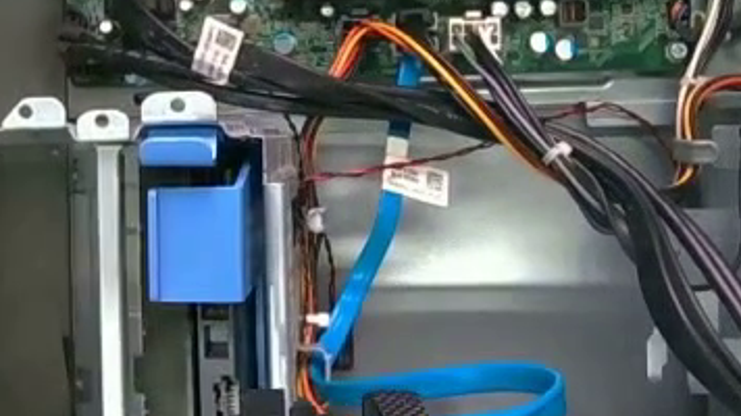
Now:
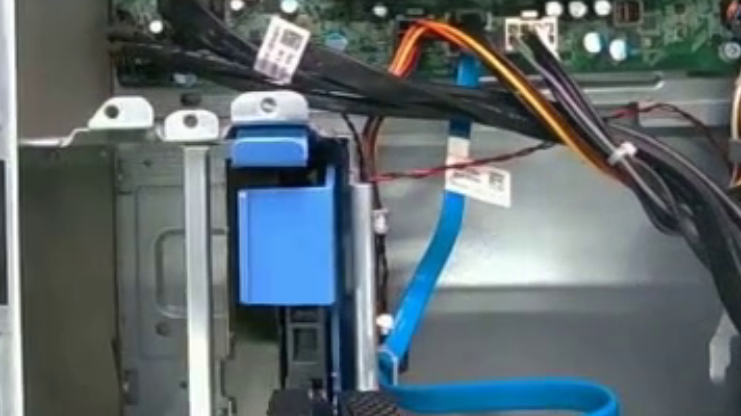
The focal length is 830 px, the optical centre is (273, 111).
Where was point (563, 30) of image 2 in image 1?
[508, 30]
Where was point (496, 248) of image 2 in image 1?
[444, 247]
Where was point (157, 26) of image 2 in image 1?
[106, 26]
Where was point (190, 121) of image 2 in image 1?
[101, 121]
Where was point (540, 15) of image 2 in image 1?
[484, 15]
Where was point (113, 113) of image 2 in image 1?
[27, 113]
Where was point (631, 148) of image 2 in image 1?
[566, 148]
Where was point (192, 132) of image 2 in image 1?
[104, 131]
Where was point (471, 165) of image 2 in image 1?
[409, 164]
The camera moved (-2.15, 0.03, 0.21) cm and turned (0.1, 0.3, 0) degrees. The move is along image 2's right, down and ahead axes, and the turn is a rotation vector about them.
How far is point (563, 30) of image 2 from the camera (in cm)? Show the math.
Same point in image 1: (508, 30)
Lens distortion: small
With the camera's turn undone = (508, 30) rotated by (-0.1, -0.3, 0) degrees = (503, 32)
Disparity in x = 503 - 563 = -60 px
Pixels from centre = 503 - 273 = 230 px
Depth = (focal length · move right - pixels from centre · move ahead) / disparity = (830 · (-2.15) - 230 · 0.21) / (-60) = (-1784.5 - 48.3) / (-60) = -1832.8 / (-60) = 30.5 cm
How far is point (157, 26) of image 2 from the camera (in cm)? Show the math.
Same point in image 1: (106, 26)
Lens distortion: small
With the camera's turn undone = (106, 26) rotated by (-0.1, -0.3, 0) degrees = (102, 27)
Disparity in x = 102 - 157 = -55 px
Pixels from centre = 102 - 273 = -171 px
Depth = (focal length · move right - pixels from centre · move ahead) / disparity = (830 · (-2.15) - (-171) · 0.21) / (-55) = (-1784.5 - (-35.91)) / (-55) = -1748.59 / (-55) = 31.8 cm
